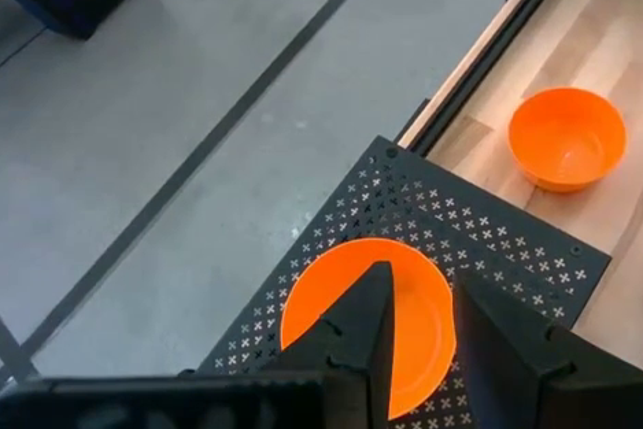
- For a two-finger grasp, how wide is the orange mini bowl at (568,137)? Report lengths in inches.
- 4.5 inches
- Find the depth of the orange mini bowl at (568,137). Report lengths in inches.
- 19.9 inches
